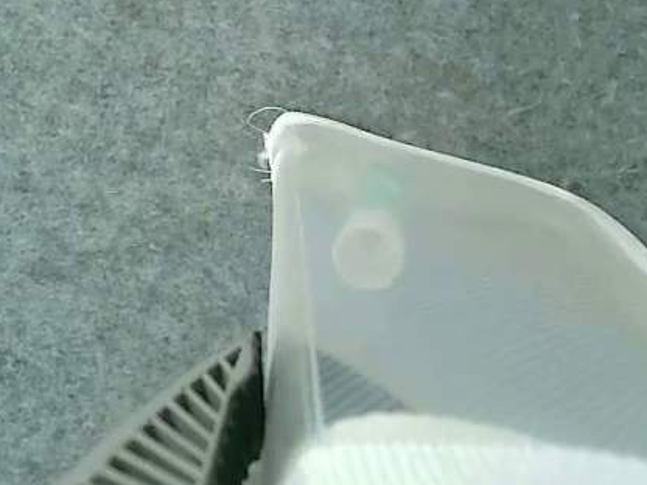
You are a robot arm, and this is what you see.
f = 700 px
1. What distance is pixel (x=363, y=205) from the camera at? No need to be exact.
I'd estimate 24 centimetres.
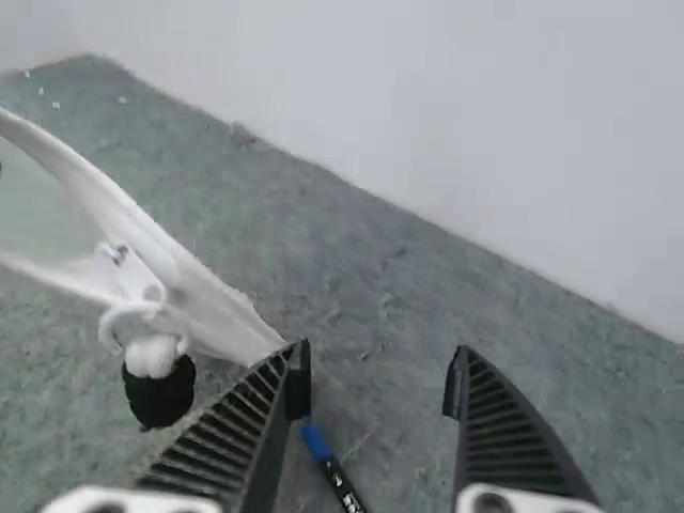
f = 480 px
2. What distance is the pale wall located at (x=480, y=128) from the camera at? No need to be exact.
I'd estimate 40 centimetres.
